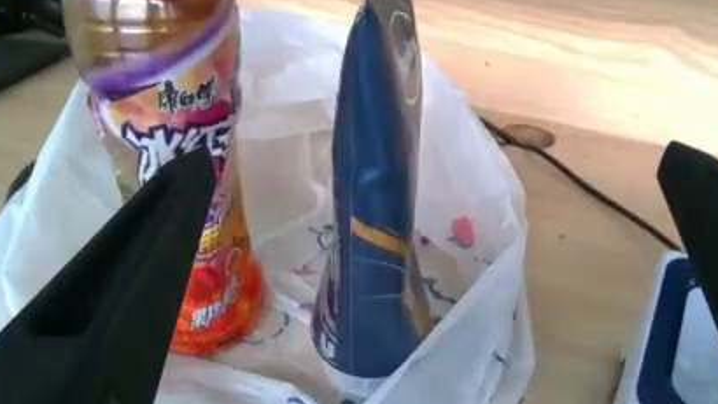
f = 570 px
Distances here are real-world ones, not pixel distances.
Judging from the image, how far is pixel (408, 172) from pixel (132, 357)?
12.3 centimeters.
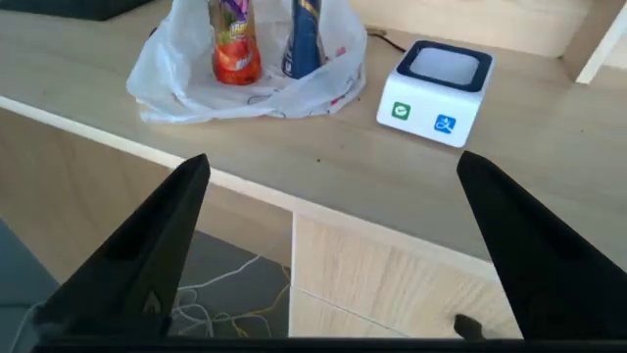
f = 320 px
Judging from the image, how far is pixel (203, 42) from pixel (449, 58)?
30.9 centimeters.
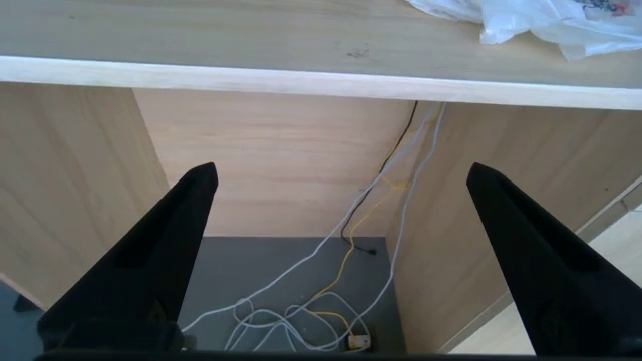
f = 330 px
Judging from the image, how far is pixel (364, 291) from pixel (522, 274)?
106.5 centimeters.
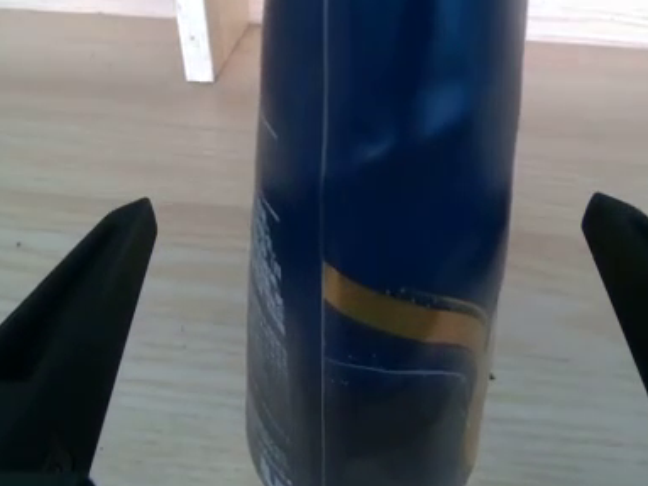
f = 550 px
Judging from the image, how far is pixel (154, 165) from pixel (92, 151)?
3.8 centimeters.
